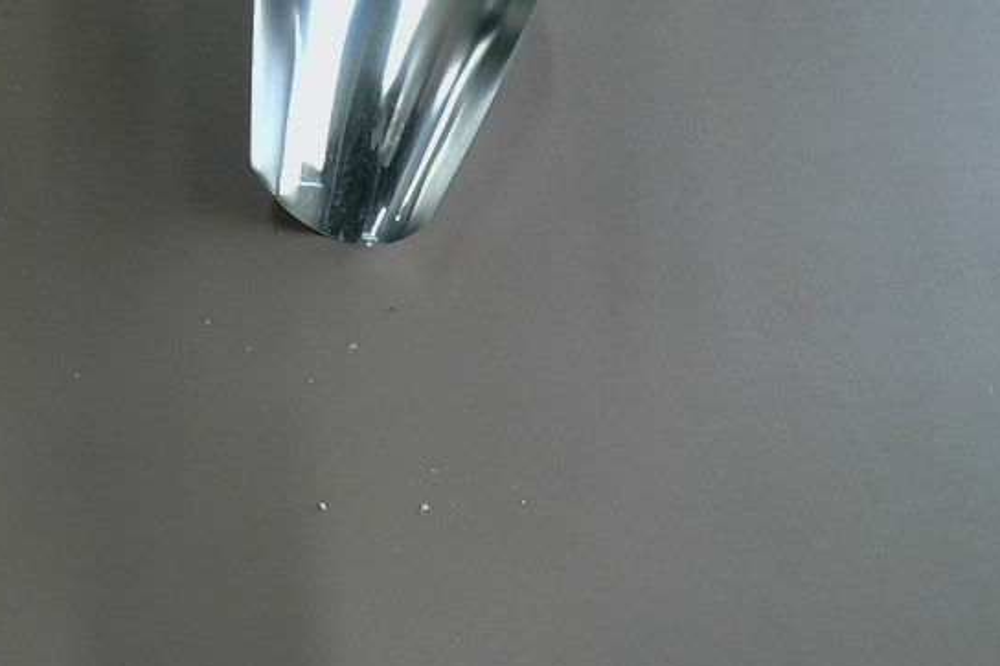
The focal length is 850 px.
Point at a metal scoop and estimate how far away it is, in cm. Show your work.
Pixel: (438, 56)
Opposite edges: (252, 122), (480, 122)
Size in the image = 480 - 252 = 228 px
Real size ≈ 8.3 cm
Depth = focal length × real size / size in the image = 850 × 8.3 / 228 = 30.9 cm
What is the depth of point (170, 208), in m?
0.32
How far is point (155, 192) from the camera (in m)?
0.32
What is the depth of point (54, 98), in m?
0.32
